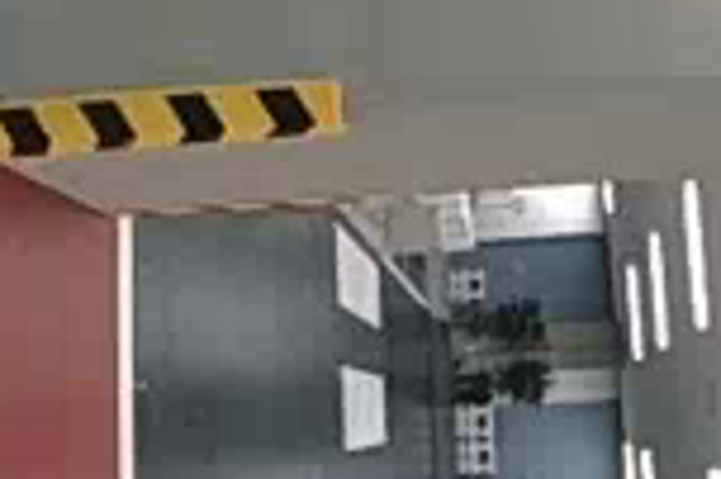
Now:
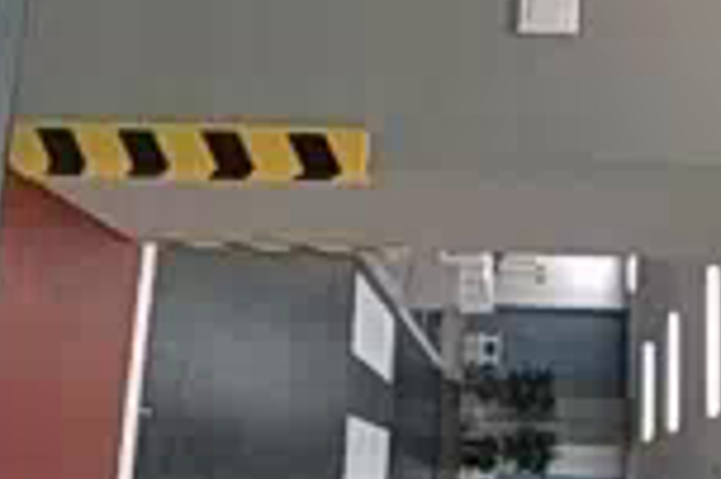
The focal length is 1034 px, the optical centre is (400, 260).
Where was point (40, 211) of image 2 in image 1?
[8, 195]
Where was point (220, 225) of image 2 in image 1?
[194, 190]
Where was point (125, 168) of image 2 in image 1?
[91, 141]
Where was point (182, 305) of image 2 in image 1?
[162, 275]
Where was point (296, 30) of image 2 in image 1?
out of view
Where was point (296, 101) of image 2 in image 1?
[263, 61]
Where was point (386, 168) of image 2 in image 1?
[363, 116]
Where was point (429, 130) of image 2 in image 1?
[400, 72]
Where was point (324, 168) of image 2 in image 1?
[298, 122]
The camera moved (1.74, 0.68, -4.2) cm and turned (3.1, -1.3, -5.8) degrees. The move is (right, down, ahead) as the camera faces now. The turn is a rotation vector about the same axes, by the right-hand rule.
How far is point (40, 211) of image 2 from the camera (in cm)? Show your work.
In image 1: (8, 195)
Lens distortion: small
Corrected for the turn = (8, 195) rotated by (-3.1, 1.3, 5.8) degrees = (41, 214)
Parallax in y = 214 − 211 = 3 px, too small to triangulate
Depth by eye ≈ 258.1 cm
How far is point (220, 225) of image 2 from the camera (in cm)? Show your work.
In image 1: (194, 190)
Lens distortion: small
Corrected for the turn = (194, 190) rotated by (-3.1, 1.3, 5.8) degrees = (224, 227)
Parallax in x = 224 − 220 = 4 px, too small to triangulate
Depth by eye ≈ 272.2 cm
